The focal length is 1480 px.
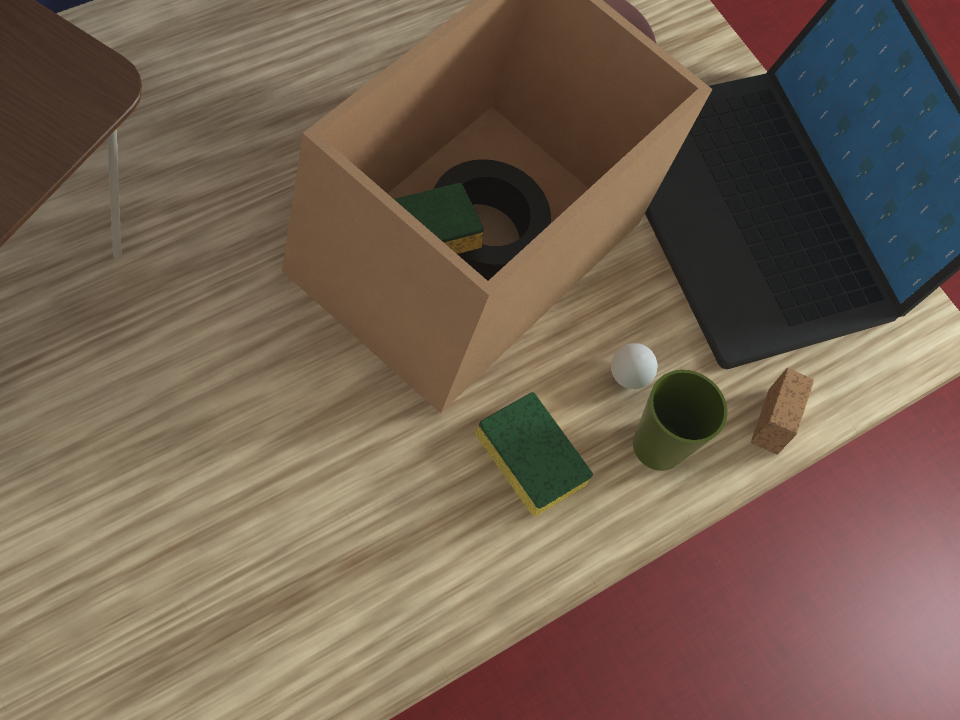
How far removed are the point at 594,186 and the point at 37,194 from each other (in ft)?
1.43

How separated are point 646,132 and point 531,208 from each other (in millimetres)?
128

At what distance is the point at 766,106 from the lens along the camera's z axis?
1.55 m

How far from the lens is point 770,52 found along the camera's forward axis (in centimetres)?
245.6

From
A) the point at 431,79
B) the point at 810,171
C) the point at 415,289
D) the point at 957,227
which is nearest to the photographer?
the point at 415,289

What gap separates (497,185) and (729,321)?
25.9 centimetres

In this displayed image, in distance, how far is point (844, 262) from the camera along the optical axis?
1477mm

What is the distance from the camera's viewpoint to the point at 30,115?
1.08 m

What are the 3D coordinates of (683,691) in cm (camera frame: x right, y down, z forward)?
(26.6, 43.3, 192.7)

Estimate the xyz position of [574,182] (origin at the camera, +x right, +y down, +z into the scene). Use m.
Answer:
(0.094, -0.177, 1.469)

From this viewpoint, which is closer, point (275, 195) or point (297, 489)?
point (297, 489)

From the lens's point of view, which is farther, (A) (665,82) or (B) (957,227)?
(B) (957,227)

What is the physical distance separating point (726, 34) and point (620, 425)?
498 millimetres

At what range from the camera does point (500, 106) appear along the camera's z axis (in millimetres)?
1481

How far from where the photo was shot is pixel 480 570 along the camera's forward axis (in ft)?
4.17

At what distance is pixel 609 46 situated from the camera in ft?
4.31

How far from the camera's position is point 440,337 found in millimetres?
1236
